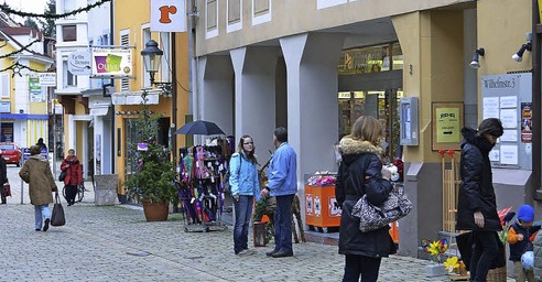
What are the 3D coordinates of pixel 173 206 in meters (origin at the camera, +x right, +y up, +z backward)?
(-2.20, -1.48, -27.10)

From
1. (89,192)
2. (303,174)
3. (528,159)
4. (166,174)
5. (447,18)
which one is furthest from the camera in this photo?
(89,192)

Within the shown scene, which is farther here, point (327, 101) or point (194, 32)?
point (194, 32)

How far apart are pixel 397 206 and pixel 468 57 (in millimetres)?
7342

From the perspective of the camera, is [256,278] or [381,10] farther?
[381,10]

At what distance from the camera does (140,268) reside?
1599 centimetres

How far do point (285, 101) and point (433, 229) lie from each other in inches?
470

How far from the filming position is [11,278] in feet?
48.4

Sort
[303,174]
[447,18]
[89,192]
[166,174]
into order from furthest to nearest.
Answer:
1. [89,192]
2. [166,174]
3. [303,174]
4. [447,18]

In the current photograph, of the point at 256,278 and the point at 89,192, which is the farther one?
the point at 89,192

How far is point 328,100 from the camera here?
20946 millimetres

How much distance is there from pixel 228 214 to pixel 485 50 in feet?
39.7

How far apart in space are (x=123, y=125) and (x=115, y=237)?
14549mm

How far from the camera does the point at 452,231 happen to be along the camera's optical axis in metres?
15.7

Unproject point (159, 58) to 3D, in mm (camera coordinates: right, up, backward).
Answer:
(-2649, 1945, -28511)

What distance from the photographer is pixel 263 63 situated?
2442cm

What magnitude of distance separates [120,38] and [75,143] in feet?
53.5

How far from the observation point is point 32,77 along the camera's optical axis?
180 feet

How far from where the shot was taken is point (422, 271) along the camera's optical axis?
47.4ft

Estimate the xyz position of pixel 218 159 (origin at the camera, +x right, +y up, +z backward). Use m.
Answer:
(-0.95, -0.33, -21.82)

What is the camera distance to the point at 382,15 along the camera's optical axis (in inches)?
673

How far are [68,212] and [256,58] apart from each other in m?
8.22

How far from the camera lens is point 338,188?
31.2 ft
